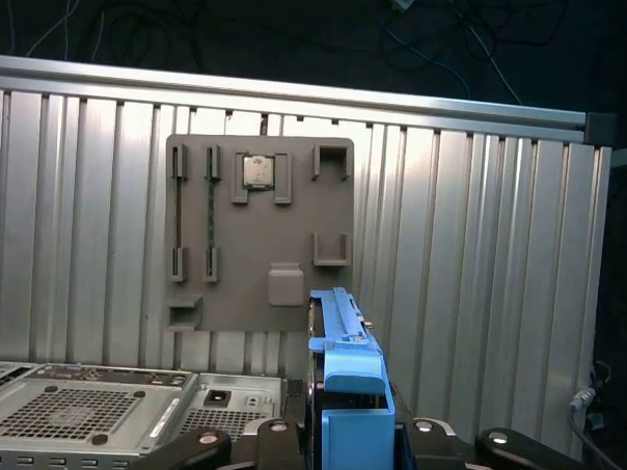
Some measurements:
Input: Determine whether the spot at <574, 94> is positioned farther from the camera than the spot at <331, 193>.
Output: Yes.
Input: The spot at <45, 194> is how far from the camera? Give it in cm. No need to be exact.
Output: 45
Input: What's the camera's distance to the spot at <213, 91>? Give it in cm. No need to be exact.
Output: 46
